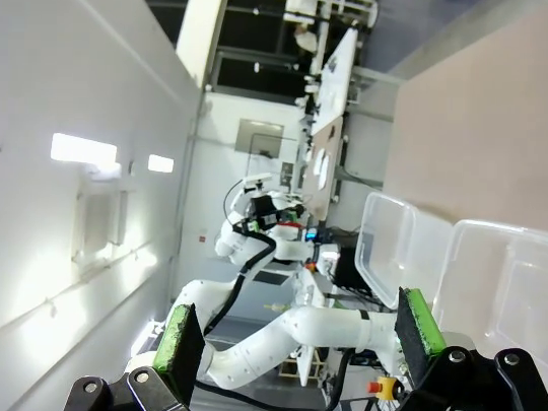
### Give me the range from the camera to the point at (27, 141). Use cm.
182.2 cm.

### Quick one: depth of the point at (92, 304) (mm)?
2792 mm.

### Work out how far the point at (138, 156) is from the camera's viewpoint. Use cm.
344.7 cm.

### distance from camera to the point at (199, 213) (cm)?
518.2 cm.

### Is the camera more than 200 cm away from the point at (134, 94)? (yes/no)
Yes.

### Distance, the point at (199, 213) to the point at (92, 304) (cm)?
254.1 cm.

